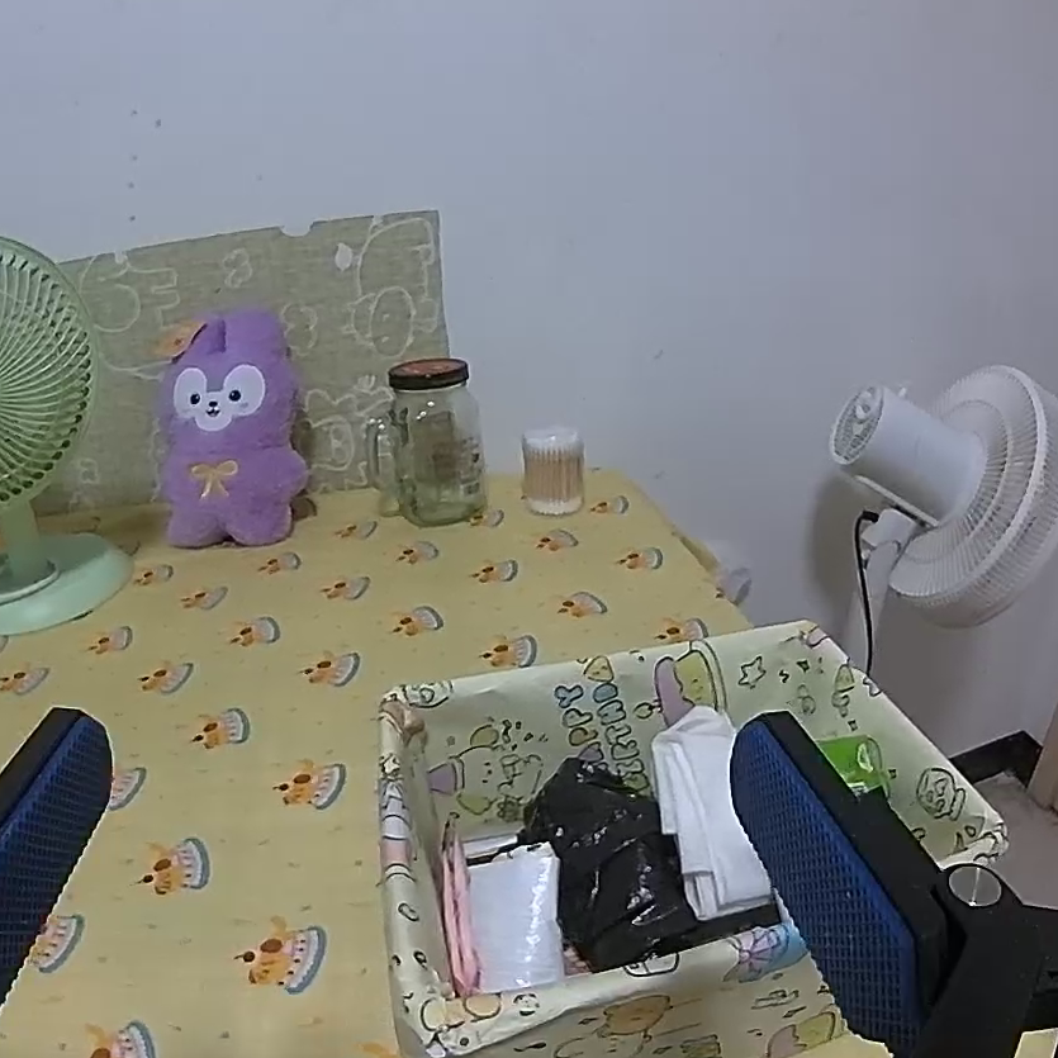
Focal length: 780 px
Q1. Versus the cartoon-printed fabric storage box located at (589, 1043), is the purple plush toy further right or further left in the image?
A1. left

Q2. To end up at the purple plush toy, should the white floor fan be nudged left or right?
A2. left

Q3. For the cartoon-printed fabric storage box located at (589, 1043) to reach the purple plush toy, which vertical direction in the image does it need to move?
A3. up

